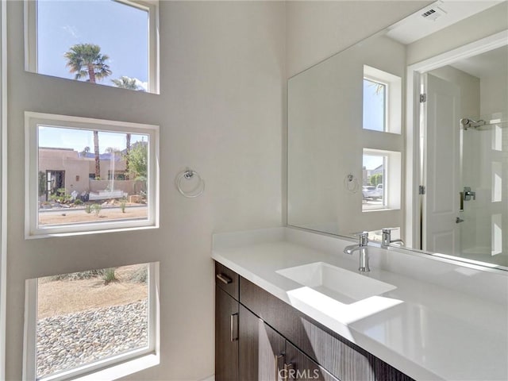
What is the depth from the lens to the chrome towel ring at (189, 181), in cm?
164.7
